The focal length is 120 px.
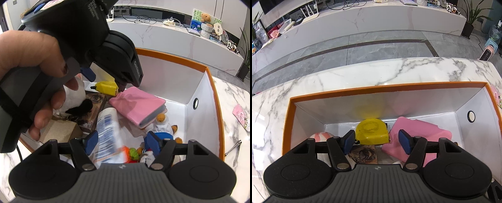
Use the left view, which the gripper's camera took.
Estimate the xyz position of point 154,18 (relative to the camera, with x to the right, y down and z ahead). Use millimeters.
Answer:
(381, -1086, 1119)

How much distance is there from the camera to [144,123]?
182 millimetres

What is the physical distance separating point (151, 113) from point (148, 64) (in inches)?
3.64

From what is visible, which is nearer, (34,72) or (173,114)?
(34,72)

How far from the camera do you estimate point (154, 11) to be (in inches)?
43.55

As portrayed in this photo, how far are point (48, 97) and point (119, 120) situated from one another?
156 millimetres

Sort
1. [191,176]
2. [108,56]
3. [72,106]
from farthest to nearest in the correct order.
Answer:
[72,106] → [108,56] → [191,176]

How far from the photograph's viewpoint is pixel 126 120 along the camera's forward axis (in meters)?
0.230

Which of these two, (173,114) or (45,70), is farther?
(173,114)

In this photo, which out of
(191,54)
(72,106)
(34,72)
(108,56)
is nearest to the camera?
(34,72)

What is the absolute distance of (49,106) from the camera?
9.8cm

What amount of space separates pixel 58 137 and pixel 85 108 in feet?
0.234

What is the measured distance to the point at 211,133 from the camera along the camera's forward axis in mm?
117

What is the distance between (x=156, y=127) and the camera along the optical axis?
175 mm

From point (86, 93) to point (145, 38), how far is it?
46.50 inches

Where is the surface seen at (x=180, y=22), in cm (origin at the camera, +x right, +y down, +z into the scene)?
(70.8, -102.9, 105.2)

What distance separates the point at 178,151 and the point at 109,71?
0.388 ft

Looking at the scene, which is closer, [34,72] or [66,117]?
[34,72]

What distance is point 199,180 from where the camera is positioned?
0.039 m

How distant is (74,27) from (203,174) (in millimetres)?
128

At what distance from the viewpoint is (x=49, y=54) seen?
0.225ft

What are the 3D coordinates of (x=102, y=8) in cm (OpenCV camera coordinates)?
(-1.7, -8.1, 7.2)

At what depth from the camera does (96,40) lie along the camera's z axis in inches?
3.44
